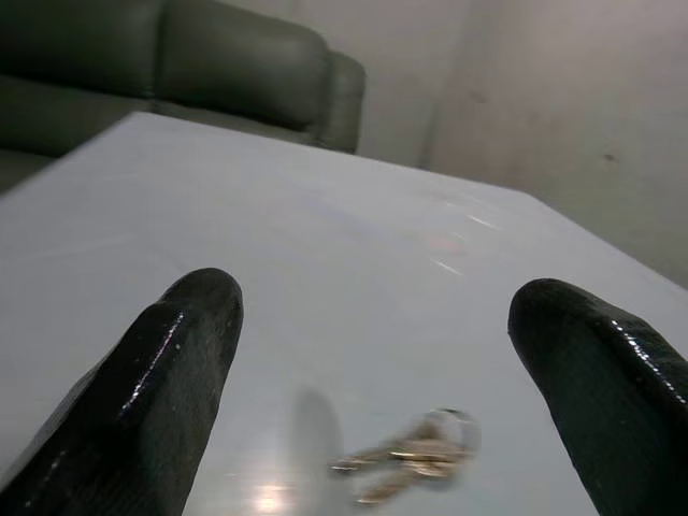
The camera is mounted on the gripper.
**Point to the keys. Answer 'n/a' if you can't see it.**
(414, 457)

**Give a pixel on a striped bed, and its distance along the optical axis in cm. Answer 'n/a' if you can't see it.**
n/a

